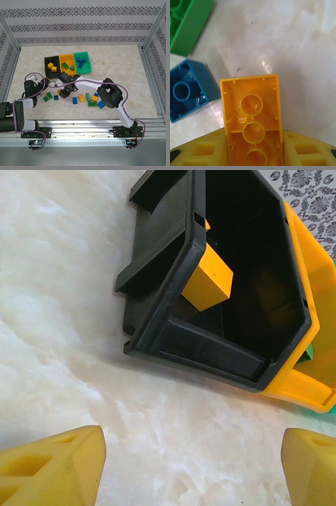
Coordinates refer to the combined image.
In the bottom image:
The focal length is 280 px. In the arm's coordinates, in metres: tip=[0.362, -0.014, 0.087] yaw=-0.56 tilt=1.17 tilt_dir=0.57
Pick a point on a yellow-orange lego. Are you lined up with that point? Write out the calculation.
Yellow-orange lego: at (206, 278)
Where the gripper would land if lowered straight down: (90, 458)
Gap right in the image ≈ 0.048 m
Gap up in the image ≈ 0.127 m
Image right, in the arm's axes = (cos(yaw), sin(yaw)) = (cos(-0.56), sin(-0.56)) = (0.847, -0.531)
Image up, in the arm's axes = (-sin(yaw), cos(yaw)) = (0.531, 0.847)
Move = gap right × image right + gap up × image up = 0.048 × (0.847, -0.531) + 0.127 × (0.531, 0.847) = (0.108, 0.082) m
New position = tip + move = (0.362, -0.014) + (0.108, 0.082) = (0.470, 0.068) m
Distance to move = √(0.108² + 0.082²) = 0.136 m
Lined up (within 0.02 m)? 0.136 ≥ 0.02, so no
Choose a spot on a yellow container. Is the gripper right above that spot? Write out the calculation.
Yellow container: at (329, 352)
Where the gripper would land if lowered straight down: (90, 458)
Gap right in the image ≈ 0.221 m
Gap up in the image ≈ 0.121 m
Image right, in the arm's axes = (cos(yaw), sin(yaw)) = (cos(-0.56), sin(-0.56)) = (0.847, -0.531)
Image up, in the arm's axes = (-sin(yaw), cos(yaw)) = (0.531, 0.847)
Move = gap right × image right + gap up × image up = 0.221 × (0.847, -0.531) + 0.121 × (0.531, 0.847) = (0.251, -0.015) m
New position = tip + move = (0.362, -0.014) + (0.251, -0.015) = (0.613, -0.029) m
Distance to move = √(0.251² + (-0.015)²) = 0.251 m
Lined up (within 0.02 m)? 0.251 ≥ 0.02, so no
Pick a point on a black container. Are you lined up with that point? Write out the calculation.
Black container: at (182, 338)
Where the gripper would land if lowered straight down: (90, 458)
Gap right in the image ≈ 0.021 m
Gap up in the image ≈ 0.062 m
Image right, in the arm's axes = (cos(yaw), sin(yaw)) = (cos(-0.56), sin(-0.56)) = (0.847, -0.531)
Image up, in the arm's axes = (-sin(yaw), cos(yaw)) = (0.531, 0.847)
Move = gap right × image right + gap up × image up = 0.021 × (0.847, -0.531) + 0.062 × (0.531, 0.847) = (0.051, 0.041) m
New position = tip + move = (0.362, -0.014) + (0.051, 0.041) = (0.413, 0.027) m
Distance to move = √(0.051² + 0.041²) = 0.065 m
Lined up (within 0.02 m)? 0.065 ≥ 0.02, so no
